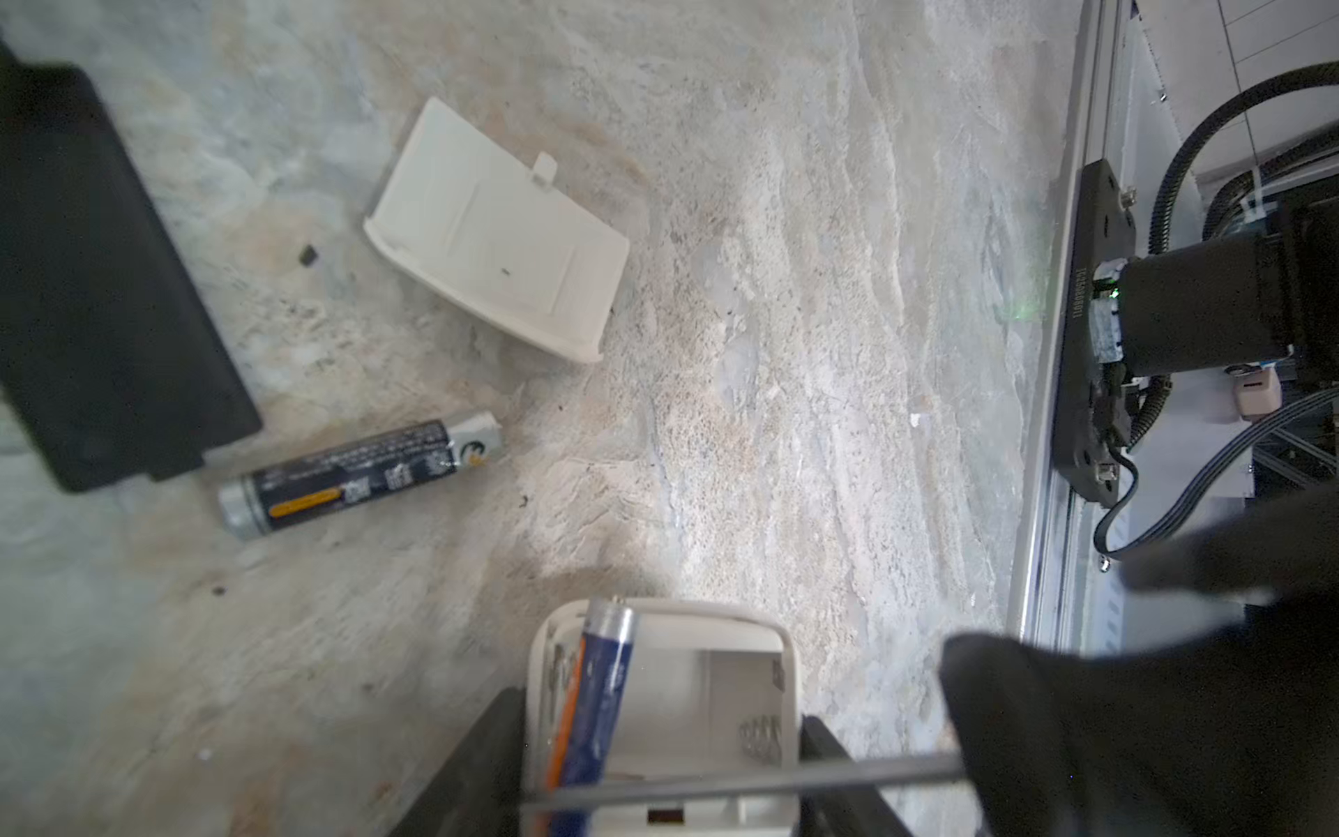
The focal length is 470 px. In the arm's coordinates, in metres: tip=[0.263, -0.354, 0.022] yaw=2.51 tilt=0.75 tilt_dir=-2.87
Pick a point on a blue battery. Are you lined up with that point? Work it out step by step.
Blue battery: pixel (598, 709)
Going straight down, the gripper lands at: (602, 685)
Error right in the image ~ -0.016 m
Error up in the image ~ 0.010 m (measured in the arm's xy plane; from this camera angle, the point appears below the landing spot)
Image right, in the arm's axes = (cos(yaw), sin(yaw)) = (cos(2.51), sin(2.51)) = (-0.807, 0.590)
Image up, in the arm's axes = (-sin(yaw), cos(yaw)) = (-0.590, -0.807)
Move = error right * image right + error up * image up = -0.016 * (-0.807, 0.590) + 0.010 * (-0.590, -0.807) = (0.007, -0.018) m
Goal = tip + move = (0.263, -0.354) + (0.007, -0.018) = (0.270, -0.372) m
Distance to move = sqrt(0.007**2 + (-0.018)**2) = 0.019 m
Lined up (within 0.02 m)? 0.019 < 0.02, so yes
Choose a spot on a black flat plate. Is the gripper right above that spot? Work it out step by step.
Black flat plate: pixel (95, 291)
Going straight down, the gripper lands at: (602, 685)
Error right in the image ~ -0.084 m
Error up in the image ~ 0.070 m
Image right, in the arm's axes = (cos(yaw), sin(yaw)) = (cos(2.51), sin(2.51)) = (-0.807, 0.590)
Image up, in the arm's axes = (-sin(yaw), cos(yaw)) = (-0.590, -0.807)
Move = error right * image right + error up * image up = -0.084 * (-0.807, 0.590) + 0.070 * (-0.590, -0.807) = (0.026, -0.106) m
Goal = tip + move = (0.263, -0.354) + (0.026, -0.106) = (0.289, -0.460) m
Distance to move = sqrt(0.026**2 + (-0.106)**2) = 0.109 m
Lined up (within 0.02 m)? 0.109 >= 0.02, so no
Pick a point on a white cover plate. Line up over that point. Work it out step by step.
White cover plate: pixel (500, 231)
Going straight down, the gripper lands at: (602, 685)
Error right in the image ~ -0.028 m
Error up in the image ~ 0.094 m
Image right, in the arm's axes = (cos(yaw), sin(yaw)) = (cos(2.51), sin(2.51)) = (-0.807, 0.590)
Image up, in the arm's axes = (-sin(yaw), cos(yaw)) = (-0.590, -0.807)
Move = error right * image right + error up * image up = -0.028 * (-0.807, 0.590) + 0.094 * (-0.590, -0.807) = (-0.033, -0.092) m
Goal = tip + move = (0.263, -0.354) + (-0.033, -0.092) = (0.230, -0.446) m
Distance to move = sqrt((-0.033)**2 + (-0.092)**2) = 0.098 m
Lined up before the move (within 0.02 m)? 0.098 >= 0.02, so no
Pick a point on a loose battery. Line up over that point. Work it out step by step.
Loose battery: pixel (364, 472)
Going straight down, the gripper lands at: (602, 685)
Error right in the image ~ -0.050 m
Error up in the image ~ 0.044 m
Image right, in the arm's axes = (cos(yaw), sin(yaw)) = (cos(2.51), sin(2.51)) = (-0.807, 0.590)
Image up, in the arm's axes = (-sin(yaw), cos(yaw)) = (-0.590, -0.807)
Move = error right * image right + error up * image up = -0.050 * (-0.807, 0.590) + 0.044 * (-0.590, -0.807) = (0.014, -0.065) m
Goal = tip + move = (0.263, -0.354) + (0.014, -0.065) = (0.277, -0.419) m
Distance to move = sqrt(0.014**2 + (-0.065)**2) = 0.066 m
Lined up before the move (within 0.02 m)? 0.066 >= 0.02, so no
